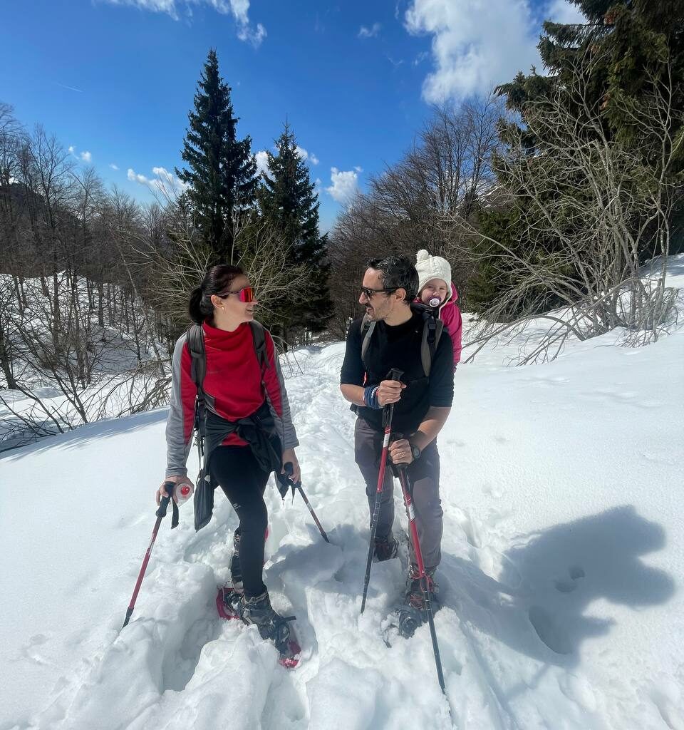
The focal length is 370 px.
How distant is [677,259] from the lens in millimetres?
11234

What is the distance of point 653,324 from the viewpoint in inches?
214

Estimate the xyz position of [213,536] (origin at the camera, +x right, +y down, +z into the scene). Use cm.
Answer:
(-92, 123, 262)

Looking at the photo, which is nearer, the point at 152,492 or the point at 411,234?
the point at 152,492

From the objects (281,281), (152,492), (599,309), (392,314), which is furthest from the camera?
(281,281)

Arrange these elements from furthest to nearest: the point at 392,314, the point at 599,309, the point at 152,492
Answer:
1. the point at 599,309
2. the point at 152,492
3. the point at 392,314

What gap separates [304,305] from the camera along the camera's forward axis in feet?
62.1

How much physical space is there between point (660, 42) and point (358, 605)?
11.5 metres

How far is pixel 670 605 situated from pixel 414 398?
1468mm

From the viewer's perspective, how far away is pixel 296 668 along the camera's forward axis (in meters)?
1.72

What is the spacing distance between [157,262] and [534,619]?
12.0 metres

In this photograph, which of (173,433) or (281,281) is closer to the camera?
(173,433)

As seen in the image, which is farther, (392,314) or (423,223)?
(423,223)

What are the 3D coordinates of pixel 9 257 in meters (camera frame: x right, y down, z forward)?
(-10.93, -3.53, 12.02)

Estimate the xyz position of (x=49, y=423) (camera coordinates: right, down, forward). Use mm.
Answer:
(-8056, 1619, 10070)

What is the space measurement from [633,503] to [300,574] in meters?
2.03

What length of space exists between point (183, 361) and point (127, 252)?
16726 millimetres

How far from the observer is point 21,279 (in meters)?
10.9

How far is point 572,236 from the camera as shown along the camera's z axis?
289 inches

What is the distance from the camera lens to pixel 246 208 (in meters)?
17.2

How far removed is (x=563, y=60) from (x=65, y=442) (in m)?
13.4

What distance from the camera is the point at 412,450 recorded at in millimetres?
1719

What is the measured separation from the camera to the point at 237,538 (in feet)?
6.79
